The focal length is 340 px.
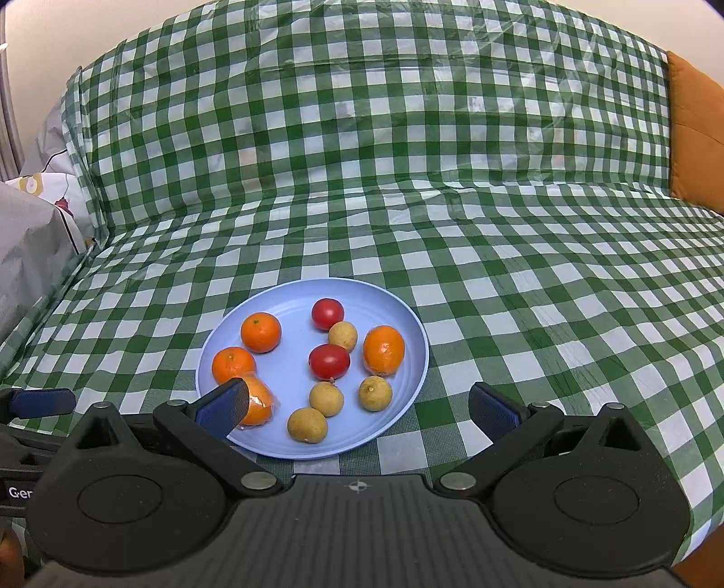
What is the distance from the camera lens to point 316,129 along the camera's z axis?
0.54 meters

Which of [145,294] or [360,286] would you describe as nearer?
[360,286]

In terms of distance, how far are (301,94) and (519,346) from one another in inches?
20.52

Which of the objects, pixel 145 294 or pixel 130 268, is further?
pixel 130 268

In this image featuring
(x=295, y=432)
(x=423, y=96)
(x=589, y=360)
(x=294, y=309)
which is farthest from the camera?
(x=423, y=96)

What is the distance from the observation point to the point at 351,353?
29.4cm

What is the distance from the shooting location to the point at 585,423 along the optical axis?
7.5 cm

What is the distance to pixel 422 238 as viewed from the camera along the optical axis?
43.4 centimetres

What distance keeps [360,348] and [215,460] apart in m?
0.24

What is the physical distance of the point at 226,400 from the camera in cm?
10.9

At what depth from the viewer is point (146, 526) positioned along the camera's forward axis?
0.04 m

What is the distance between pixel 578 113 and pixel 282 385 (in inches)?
29.21

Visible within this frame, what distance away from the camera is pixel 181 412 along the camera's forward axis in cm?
8.1

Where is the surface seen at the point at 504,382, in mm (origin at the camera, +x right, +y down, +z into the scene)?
(122, 67, 260)

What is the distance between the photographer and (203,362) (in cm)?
27.3

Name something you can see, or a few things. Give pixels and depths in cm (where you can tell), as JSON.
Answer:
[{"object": "orange cushion", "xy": [697, 131]}, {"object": "light blue plate", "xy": [289, 298], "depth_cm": 34.7}]

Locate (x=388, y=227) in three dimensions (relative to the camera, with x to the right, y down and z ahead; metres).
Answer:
(0.041, -0.105, 0.466)

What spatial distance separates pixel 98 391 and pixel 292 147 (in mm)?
487
